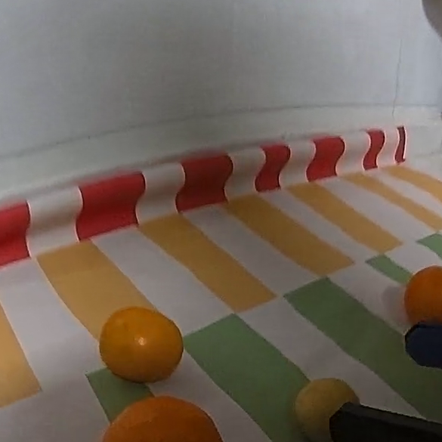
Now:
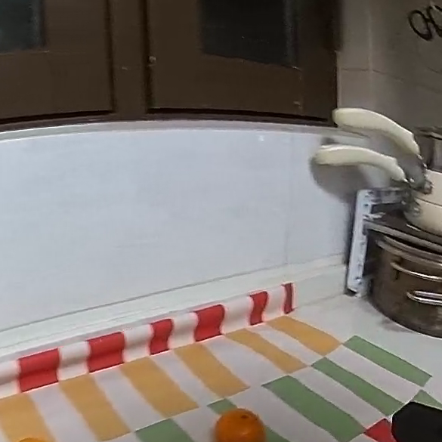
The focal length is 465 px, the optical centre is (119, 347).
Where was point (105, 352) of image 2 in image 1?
[197, 184]
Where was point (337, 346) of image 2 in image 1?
out of view
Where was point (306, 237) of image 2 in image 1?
[414, 77]
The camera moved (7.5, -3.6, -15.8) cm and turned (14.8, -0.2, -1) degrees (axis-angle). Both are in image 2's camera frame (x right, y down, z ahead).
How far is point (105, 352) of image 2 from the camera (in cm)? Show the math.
Same point in image 1: (197, 184)
Lens distortion: too large to triangulate
Estimated depth ≈ 48.6 cm
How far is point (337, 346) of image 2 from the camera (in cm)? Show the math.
Same point in image 1: out of view, so can't triangulate
Estimated depth ≈ 49.5 cm
